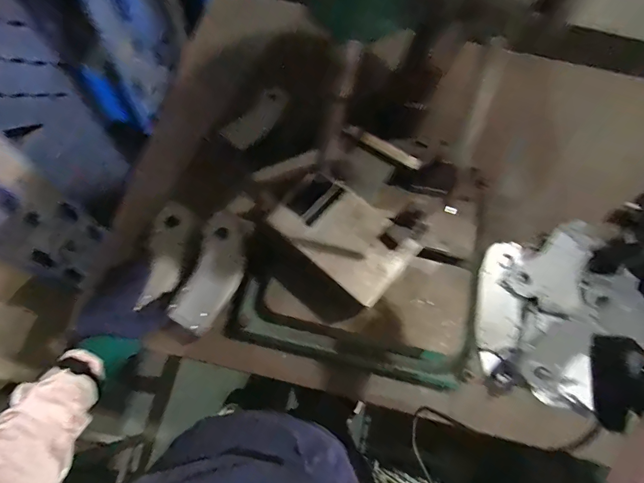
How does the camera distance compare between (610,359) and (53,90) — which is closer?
(610,359)

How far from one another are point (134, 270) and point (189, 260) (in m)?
0.08

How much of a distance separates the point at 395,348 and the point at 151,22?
816 millimetres

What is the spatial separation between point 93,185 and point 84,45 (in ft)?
1.06

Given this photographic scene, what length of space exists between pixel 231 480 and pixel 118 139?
94.9cm

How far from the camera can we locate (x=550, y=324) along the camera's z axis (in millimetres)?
634

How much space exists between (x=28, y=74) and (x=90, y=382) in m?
0.62

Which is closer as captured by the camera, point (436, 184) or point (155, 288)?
point (155, 288)

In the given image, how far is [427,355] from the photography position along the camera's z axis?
563 millimetres

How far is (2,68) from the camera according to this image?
2.101 feet

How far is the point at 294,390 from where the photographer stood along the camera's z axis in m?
1.21

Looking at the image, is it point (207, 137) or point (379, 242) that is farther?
point (207, 137)

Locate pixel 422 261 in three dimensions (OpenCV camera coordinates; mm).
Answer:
(152, 33, 588)

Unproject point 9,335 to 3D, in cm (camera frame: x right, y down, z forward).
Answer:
(-74.9, 22.6, 84.9)

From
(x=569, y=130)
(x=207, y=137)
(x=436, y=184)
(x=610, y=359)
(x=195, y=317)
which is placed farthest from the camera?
(x=569, y=130)

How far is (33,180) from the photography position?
620mm

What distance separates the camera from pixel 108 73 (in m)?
0.88

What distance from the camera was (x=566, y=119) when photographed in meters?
0.76

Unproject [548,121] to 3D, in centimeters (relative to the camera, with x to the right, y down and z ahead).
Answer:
(43.8, -23.1, 78.0)

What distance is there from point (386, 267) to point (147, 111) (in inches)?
30.18

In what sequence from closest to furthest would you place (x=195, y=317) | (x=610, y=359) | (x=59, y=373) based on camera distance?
1. (x=610, y=359)
2. (x=59, y=373)
3. (x=195, y=317)

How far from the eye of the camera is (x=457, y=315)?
1.891 ft

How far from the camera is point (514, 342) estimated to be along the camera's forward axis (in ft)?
2.05
